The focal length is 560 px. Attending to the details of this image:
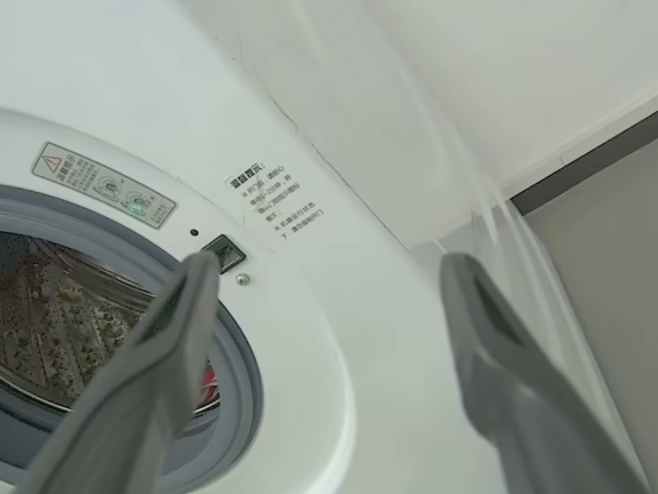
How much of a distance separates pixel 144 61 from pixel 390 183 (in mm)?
172

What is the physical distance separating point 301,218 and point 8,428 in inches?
16.73

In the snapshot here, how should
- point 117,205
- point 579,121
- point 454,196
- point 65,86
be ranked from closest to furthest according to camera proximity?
point 65,86
point 117,205
point 454,196
point 579,121

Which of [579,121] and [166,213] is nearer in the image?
[166,213]

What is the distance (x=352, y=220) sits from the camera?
31.5 centimetres

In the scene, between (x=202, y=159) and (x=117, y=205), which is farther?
(x=117, y=205)

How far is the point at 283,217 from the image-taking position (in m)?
0.316

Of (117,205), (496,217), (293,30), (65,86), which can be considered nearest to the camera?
(65,86)

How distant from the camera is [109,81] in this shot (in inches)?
10.87

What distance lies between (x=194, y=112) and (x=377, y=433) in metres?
0.267

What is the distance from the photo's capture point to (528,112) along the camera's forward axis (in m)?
0.896

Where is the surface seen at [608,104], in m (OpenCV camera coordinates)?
(0.434, -0.222, 0.877)

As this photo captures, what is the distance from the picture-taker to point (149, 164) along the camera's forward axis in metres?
0.303

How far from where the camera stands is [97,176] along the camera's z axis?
33.1cm

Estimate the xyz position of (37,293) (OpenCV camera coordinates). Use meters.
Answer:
(-0.415, 0.065, 0.794)

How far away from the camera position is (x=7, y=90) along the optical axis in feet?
0.929

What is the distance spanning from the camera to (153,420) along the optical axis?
0.078 metres

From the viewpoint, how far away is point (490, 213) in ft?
2.163

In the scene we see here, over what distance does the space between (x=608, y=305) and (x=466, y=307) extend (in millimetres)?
745

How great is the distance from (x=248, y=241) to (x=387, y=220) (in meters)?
0.087

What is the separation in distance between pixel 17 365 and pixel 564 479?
0.774 meters

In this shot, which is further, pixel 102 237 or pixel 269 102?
pixel 102 237

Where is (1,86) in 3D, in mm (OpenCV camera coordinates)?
(-167, -82, 282)
